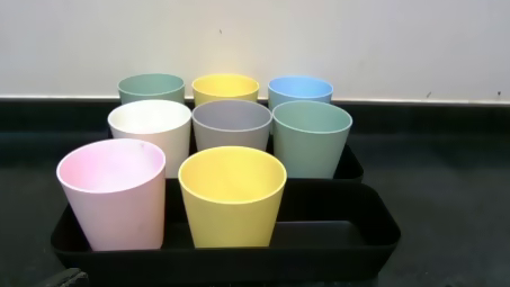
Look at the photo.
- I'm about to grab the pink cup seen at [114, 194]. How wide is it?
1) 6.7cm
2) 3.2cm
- 1
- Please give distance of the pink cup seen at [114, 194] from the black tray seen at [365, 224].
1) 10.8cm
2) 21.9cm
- 2
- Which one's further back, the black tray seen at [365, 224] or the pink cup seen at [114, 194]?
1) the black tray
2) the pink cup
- 1
